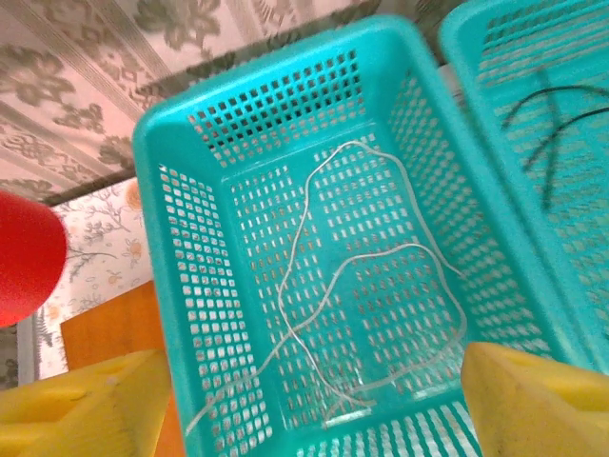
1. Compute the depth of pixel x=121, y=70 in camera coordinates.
32.4 cm.
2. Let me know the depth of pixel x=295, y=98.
36.0 cm.
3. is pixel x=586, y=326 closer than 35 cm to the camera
Yes.
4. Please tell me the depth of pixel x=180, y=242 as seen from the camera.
31.8 cm.
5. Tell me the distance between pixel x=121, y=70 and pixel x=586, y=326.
40.2 cm.
